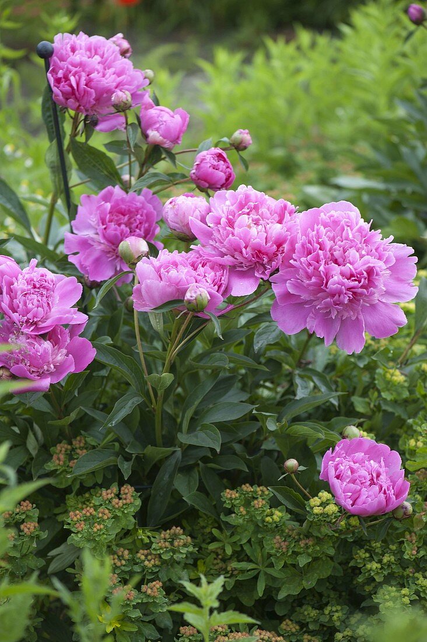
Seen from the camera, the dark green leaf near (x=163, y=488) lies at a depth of 119.8 centimeters.
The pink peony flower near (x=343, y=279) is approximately 13.1 centimeters in width.
